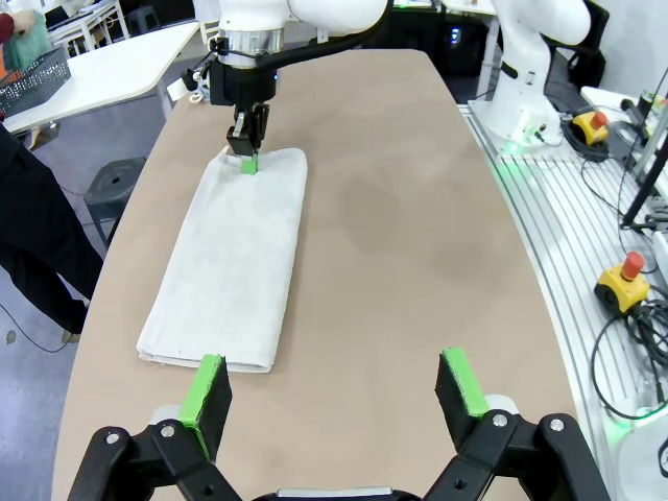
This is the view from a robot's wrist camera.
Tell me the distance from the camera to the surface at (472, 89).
Roughly 86.6 inches

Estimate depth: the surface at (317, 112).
Roughly 27.1 inches

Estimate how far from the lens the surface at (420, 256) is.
Roughly 18.5 inches

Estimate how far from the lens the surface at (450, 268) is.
Roughly 18.0 inches

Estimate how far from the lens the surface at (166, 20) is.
Roughly 135.0 inches

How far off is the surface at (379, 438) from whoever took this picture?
Roughly 13.3 inches

